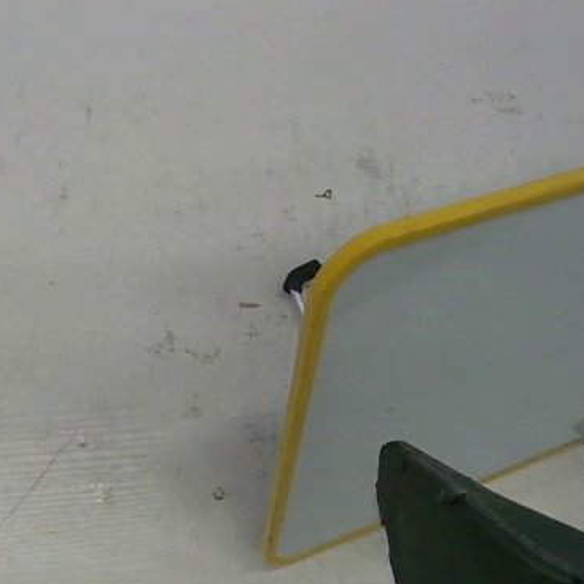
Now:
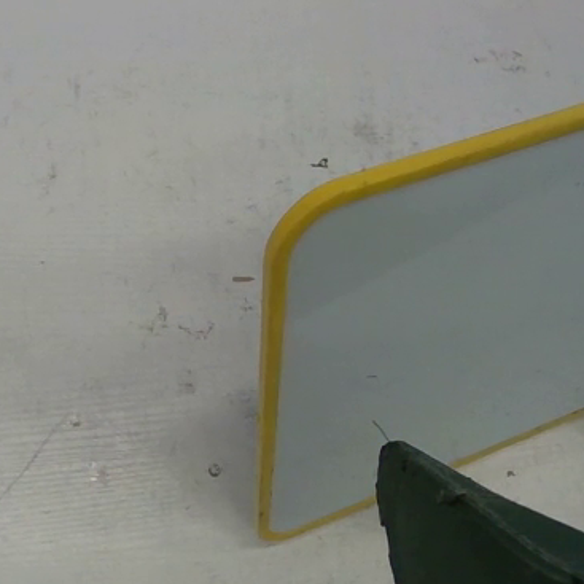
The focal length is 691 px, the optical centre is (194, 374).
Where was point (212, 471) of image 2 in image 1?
[216, 495]
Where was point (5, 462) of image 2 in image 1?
[12, 481]
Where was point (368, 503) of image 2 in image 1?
[370, 526]
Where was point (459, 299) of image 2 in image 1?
[477, 338]
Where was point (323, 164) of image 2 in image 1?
[327, 195]
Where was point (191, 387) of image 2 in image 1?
[197, 410]
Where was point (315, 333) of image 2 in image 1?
[345, 368]
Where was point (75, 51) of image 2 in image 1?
[87, 74]
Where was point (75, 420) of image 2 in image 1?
[82, 441]
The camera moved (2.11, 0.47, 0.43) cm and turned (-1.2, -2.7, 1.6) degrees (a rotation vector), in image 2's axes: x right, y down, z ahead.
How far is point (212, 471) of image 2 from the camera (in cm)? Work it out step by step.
Same point in image 1: (216, 495)
Lens distortion: small
With the camera's turn undone = (216, 495) rotated by (1.2, 2.7, -1.6) degrees = (252, 479)
Disparity in x = 252 - 212 = 40 px
Pixels from centre = 252 - 194 = 58 px
Depth = (focal length * move right - pixels from centre * move ahead) / disparity = (691 * 2.11 - 58 * 0.43) / 40 = (1458.01 - 24.94) / 40 = 1433.07 / 40 = 35.8 cm
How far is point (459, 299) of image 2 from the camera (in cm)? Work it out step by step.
Same point in image 1: (477, 338)
Lens distortion: small
With the camera's turn undone = (477, 338) rotated by (1.2, 2.7, -1.6) degrees = (515, 314)
Disparity in x = 515 - 459 = 56 px
Pixels from centre = 515 - 194 = 321 px
Depth = (focal length * move right - pixels from centre * move ahead) / disparity = (691 * 2.11 - 321 * 0.43) / 56 = (1458.01 - 138.03) / 56 = 1319.98 / 56 = 23.6 cm
